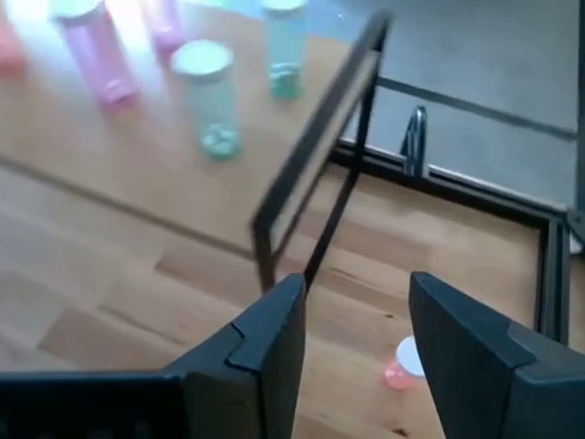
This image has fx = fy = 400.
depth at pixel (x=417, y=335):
96 mm
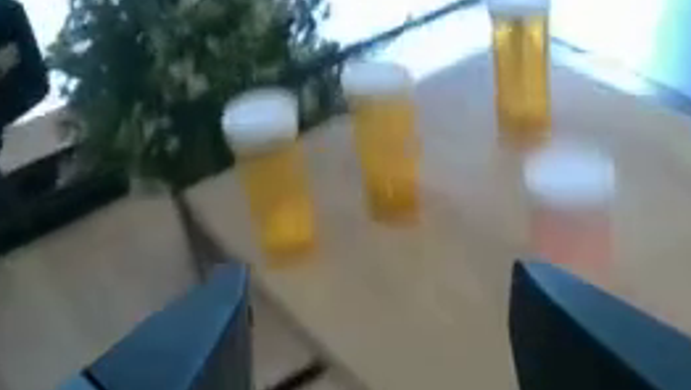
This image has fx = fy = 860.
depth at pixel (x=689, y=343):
82 mm
